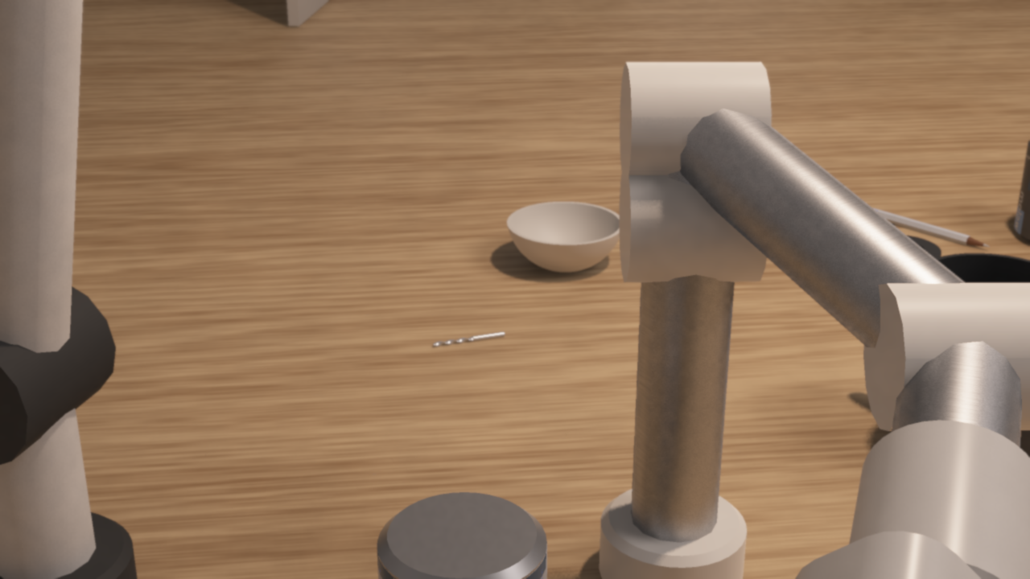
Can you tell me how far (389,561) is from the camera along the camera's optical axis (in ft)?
1.718

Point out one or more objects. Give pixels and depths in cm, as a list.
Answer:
- pencil (930, 229): 113.6 cm

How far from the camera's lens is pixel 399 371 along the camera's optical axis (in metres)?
0.919

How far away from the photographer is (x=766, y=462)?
816mm

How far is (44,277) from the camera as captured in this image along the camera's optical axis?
591mm

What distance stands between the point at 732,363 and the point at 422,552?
0.446m

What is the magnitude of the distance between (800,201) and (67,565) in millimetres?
379

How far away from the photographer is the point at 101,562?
26.21 inches

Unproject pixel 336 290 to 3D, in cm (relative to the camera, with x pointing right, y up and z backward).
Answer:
(-13.3, -0.1, -103.7)

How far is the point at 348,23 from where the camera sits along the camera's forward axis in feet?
5.891

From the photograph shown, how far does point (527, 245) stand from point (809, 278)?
50.3 centimetres

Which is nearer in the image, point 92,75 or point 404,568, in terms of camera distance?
point 404,568

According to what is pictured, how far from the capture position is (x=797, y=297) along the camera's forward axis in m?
1.028

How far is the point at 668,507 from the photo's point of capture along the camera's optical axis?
26.57 inches

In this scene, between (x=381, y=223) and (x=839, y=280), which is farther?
(x=381, y=223)

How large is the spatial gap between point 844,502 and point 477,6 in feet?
4.078

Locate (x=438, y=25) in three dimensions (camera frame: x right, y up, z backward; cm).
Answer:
(-9.8, 34.1, -178.9)

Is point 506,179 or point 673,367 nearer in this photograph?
point 673,367
